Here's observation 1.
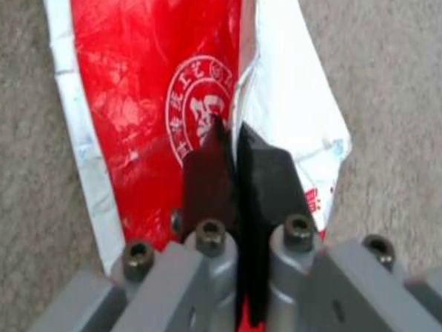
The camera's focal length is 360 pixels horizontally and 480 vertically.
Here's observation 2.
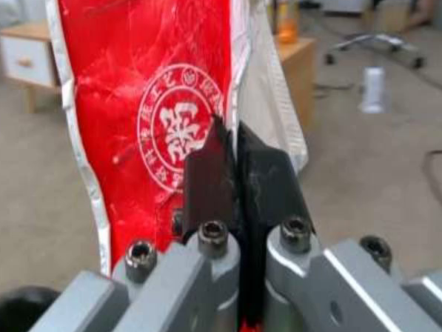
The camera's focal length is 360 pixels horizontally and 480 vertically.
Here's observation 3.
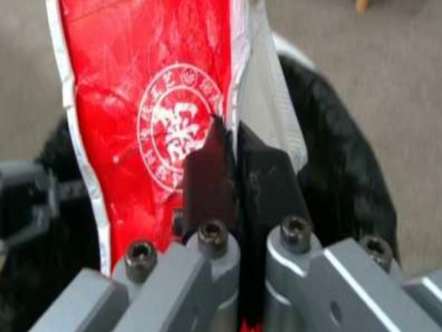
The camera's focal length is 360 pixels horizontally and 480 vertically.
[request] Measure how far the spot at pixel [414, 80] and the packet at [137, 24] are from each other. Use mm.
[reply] 940 mm
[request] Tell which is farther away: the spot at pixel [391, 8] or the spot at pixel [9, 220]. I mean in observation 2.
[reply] The spot at pixel [391, 8]
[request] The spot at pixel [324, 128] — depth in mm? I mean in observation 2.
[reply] 1756 mm
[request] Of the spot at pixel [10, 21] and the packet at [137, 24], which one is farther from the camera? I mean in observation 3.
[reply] The spot at pixel [10, 21]
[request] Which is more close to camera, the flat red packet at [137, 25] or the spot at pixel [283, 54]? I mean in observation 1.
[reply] The flat red packet at [137, 25]
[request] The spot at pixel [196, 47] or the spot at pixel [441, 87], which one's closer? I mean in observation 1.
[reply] The spot at pixel [196, 47]
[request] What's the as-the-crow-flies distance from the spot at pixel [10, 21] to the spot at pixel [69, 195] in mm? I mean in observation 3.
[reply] 1377 mm
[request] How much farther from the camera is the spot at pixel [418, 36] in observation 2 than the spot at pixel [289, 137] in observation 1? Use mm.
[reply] 2798 mm
